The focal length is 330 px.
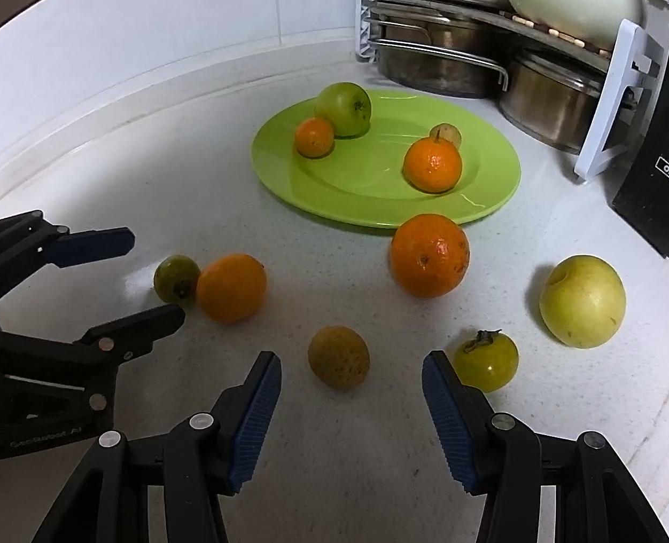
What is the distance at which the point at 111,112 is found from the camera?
1.146ft

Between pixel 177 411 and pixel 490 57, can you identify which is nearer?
pixel 177 411

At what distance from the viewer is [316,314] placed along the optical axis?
0.564 feet

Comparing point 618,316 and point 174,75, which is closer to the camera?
point 618,316

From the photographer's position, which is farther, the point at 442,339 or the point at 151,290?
the point at 151,290

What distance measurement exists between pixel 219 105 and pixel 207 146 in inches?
4.50

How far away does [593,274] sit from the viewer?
124mm

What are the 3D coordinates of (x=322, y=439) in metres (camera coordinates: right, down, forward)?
(-0.006, 0.073, 0.130)

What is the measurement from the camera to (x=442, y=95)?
369 millimetres

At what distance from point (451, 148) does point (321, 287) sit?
5.10 inches

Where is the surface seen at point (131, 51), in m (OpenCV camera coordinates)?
(-0.286, -0.301, 0.315)

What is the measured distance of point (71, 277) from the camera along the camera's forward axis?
195 mm

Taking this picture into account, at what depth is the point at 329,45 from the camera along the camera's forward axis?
0.43 metres

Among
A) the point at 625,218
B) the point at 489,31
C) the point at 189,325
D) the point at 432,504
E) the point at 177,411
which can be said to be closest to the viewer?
the point at 432,504

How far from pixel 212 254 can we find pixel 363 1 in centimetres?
44.5

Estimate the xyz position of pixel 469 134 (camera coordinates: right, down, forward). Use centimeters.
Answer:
(12.5, -12.9, 27.1)

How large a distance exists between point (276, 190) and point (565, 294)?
180mm

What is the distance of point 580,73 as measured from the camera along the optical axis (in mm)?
219

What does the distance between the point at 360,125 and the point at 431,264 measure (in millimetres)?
166

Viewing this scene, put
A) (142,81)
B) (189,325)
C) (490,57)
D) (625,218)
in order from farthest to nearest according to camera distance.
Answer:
(142,81)
(490,57)
(625,218)
(189,325)

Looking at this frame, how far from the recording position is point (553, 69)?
0.760 feet

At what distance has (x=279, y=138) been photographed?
0.868ft

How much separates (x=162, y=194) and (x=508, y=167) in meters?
0.29
